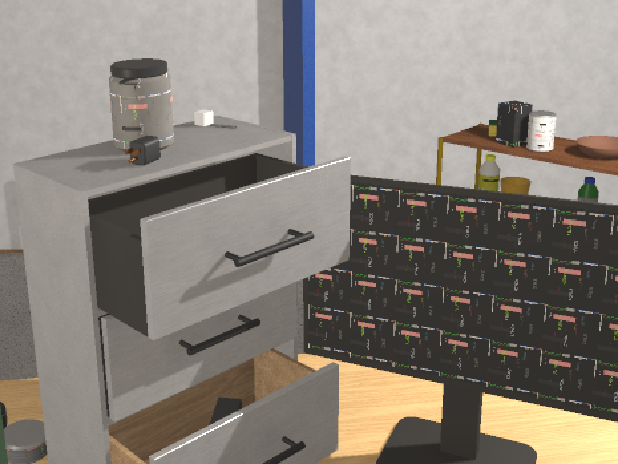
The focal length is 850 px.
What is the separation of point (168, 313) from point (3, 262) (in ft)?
3.16

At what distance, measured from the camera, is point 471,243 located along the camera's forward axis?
4.123 feet

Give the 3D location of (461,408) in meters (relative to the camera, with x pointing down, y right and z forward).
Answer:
(0.271, 0.232, 1.366)

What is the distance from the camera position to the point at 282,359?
142.4 centimetres

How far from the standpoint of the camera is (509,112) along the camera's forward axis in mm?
2641

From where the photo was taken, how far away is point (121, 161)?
1.16 metres

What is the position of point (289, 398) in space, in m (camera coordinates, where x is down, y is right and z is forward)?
(0.245, -0.031, 1.276)

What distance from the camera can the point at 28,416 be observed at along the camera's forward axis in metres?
1.48

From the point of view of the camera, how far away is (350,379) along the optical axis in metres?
1.62

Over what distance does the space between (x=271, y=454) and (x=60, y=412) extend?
12.65 inches

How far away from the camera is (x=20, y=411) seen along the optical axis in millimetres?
1491

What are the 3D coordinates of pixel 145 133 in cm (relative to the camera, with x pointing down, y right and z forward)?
(-14.0, -23.1, 118.7)

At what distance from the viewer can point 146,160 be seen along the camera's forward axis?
1138mm

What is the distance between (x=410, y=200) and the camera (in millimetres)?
1268
